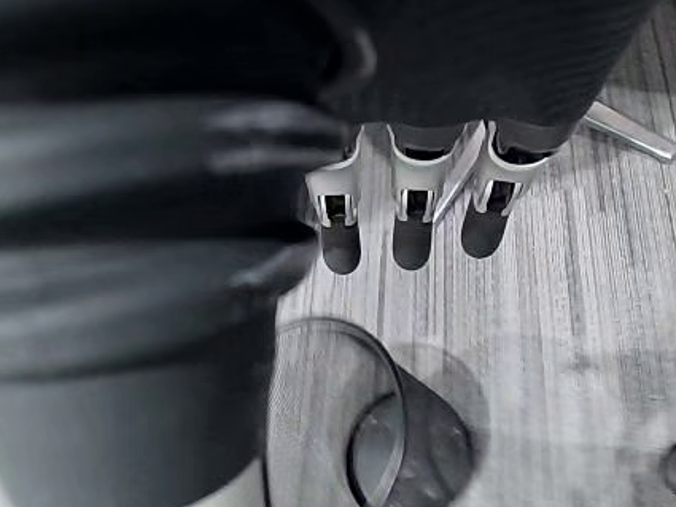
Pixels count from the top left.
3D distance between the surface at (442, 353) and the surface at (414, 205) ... 51.3 cm
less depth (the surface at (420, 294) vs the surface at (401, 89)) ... the surface at (401, 89)
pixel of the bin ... (371, 441)
